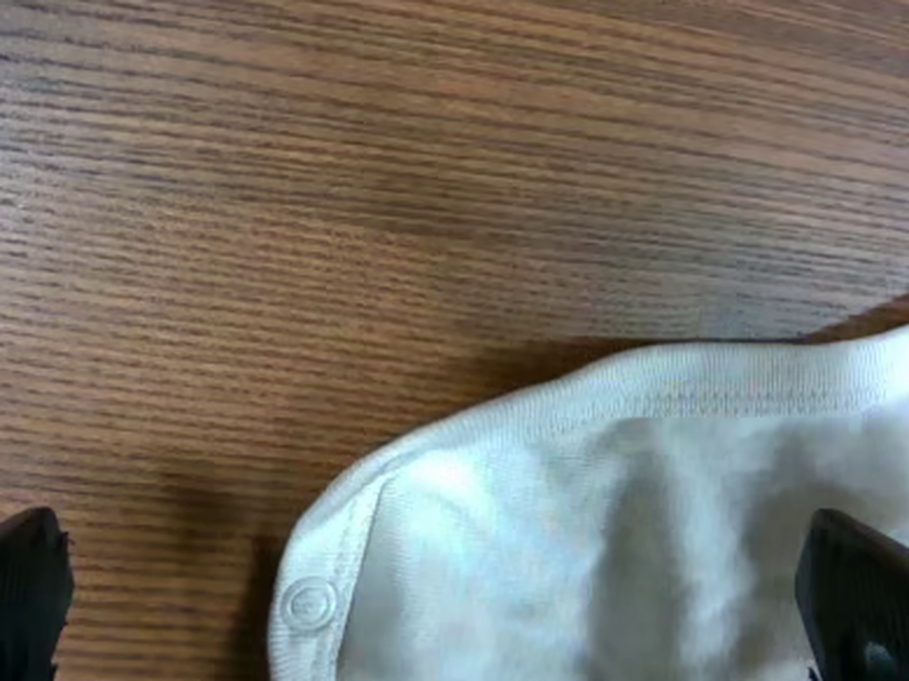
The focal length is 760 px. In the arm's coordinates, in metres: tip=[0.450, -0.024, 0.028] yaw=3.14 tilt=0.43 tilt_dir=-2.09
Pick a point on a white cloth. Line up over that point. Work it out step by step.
White cloth: at (544, 556)
Where the gripper would land: (388, 461)
Offset right in the picture ≈ 0.030 m
Offset up in the picture ≈ -0.022 m
Picture right, in the arm's axes = (cos(yaw), sin(yaw)) = (cos(3.14), sin(3.14)) = (-1.000, 0.002)
Picture up, in the arm's axes = (-sin(yaw), cos(yaw)) = (-0.002, -1.000)
Move = offset right · picture right + offset up · picture up = 0.030 · (-1.000, 0.002) + (-0.022) · (-0.002, -1.000) = (-0.030, 0.022) m
Target = tip + move = (0.450, -0.024) + (-0.030, 0.022) = (0.420, -0.002) m
Length of the move = √((-0.030)² + 0.022²) = 0.037 m
Lined up before the move (within 0.02 m)? 0.037 ≥ 0.02, so no
